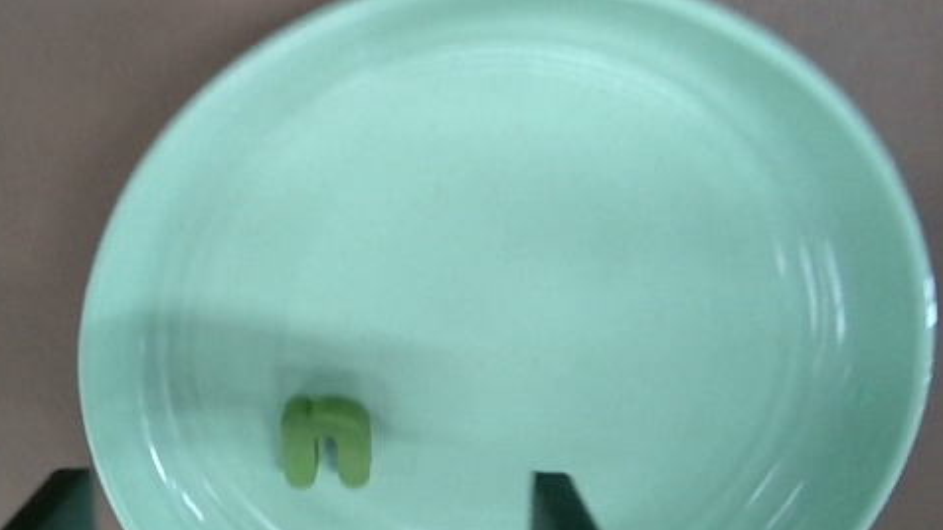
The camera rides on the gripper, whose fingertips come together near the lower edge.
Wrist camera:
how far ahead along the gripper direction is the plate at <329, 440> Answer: approx. 4.6 cm
